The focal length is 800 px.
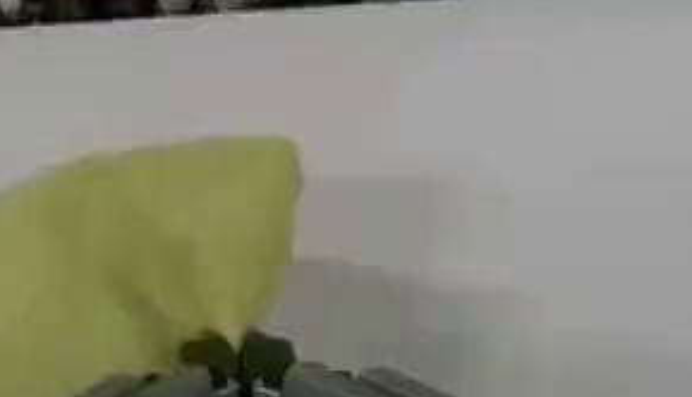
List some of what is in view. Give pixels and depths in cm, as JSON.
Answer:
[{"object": "white tabletop", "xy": [688, 209], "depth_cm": 30.0}]

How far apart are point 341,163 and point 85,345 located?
13.6 centimetres

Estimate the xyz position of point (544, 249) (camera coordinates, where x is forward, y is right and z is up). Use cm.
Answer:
(28.5, 6.6, -1.7)

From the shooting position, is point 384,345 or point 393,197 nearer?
point 384,345

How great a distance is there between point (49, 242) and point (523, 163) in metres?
0.182

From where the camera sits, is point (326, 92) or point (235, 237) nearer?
point (235, 237)

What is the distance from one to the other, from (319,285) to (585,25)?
21.1 centimetres

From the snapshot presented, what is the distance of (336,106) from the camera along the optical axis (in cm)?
36.0

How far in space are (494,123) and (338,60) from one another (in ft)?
0.284

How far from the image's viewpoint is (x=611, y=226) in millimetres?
294

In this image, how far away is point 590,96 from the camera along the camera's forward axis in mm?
356

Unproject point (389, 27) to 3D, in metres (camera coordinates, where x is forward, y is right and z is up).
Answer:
(0.413, 0.020, 0.088)

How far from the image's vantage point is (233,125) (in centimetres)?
35.2

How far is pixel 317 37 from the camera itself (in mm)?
408

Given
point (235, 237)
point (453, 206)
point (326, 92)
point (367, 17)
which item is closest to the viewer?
point (235, 237)

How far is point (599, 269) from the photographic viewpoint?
27.8 centimetres

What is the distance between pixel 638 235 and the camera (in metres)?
0.289

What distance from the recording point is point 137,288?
23.5 cm
